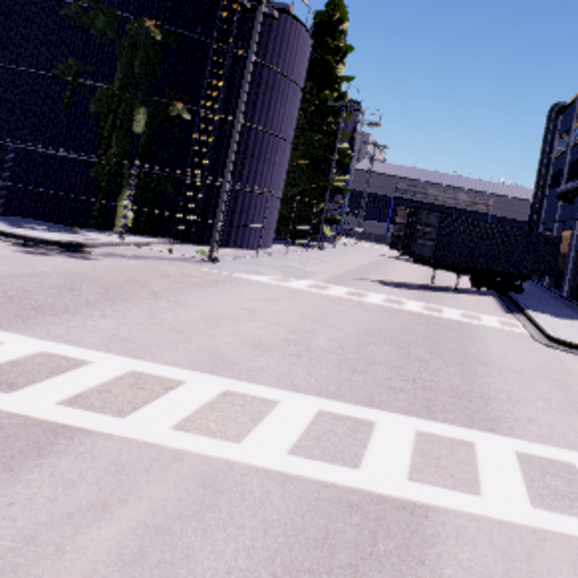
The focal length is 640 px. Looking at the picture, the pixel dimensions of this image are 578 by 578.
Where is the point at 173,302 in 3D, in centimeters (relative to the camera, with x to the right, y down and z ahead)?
(-258, 21, 1597)

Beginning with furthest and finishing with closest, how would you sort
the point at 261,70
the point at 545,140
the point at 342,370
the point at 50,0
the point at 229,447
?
the point at 545,140 → the point at 261,70 → the point at 50,0 → the point at 342,370 → the point at 229,447

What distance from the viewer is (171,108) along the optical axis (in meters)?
28.0

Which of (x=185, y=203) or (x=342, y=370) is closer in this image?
(x=342, y=370)

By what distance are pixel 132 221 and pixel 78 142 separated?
12.7 ft

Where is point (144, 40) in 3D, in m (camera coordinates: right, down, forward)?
(-6.01, -10.62, 27.25)

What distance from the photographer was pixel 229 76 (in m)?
29.3

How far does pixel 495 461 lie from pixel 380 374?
390 centimetres

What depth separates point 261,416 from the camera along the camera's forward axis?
349 inches

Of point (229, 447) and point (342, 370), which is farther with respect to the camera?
point (342, 370)

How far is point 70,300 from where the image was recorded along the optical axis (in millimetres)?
14355

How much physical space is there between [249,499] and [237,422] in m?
2.07

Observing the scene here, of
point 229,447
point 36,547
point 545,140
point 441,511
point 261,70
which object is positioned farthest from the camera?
point 545,140

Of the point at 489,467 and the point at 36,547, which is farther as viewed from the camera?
the point at 489,467

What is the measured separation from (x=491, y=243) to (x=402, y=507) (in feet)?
87.9

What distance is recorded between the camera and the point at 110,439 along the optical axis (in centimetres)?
749

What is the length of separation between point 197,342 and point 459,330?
30.5 feet

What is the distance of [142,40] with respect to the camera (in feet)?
89.3

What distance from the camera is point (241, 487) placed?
6731 millimetres

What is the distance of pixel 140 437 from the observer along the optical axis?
7.65 metres

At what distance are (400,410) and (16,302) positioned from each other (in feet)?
25.5

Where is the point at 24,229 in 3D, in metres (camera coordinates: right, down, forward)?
(-8.79, -2.26, 23.77)

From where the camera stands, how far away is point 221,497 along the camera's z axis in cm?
648
